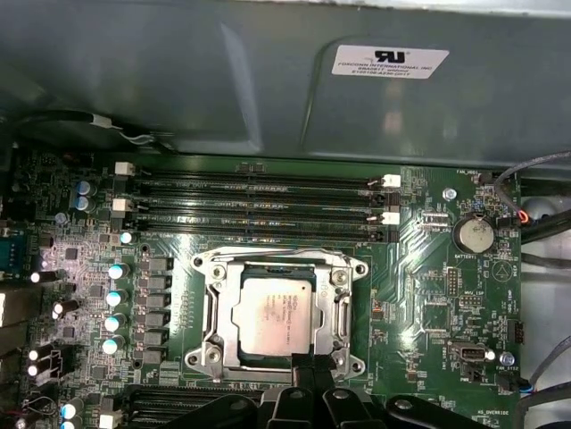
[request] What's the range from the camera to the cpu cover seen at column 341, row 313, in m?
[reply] Roughly 0.198 m
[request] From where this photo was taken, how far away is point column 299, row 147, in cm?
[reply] Roughly 19.2 cm
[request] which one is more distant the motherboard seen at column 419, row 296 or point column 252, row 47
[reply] The motherboard seen at column 419, row 296
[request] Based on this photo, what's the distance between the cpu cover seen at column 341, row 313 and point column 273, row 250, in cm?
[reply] Roughly 5.2 cm
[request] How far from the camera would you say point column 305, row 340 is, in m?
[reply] Roughly 0.195 m
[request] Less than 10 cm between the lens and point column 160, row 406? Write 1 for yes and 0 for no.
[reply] 0
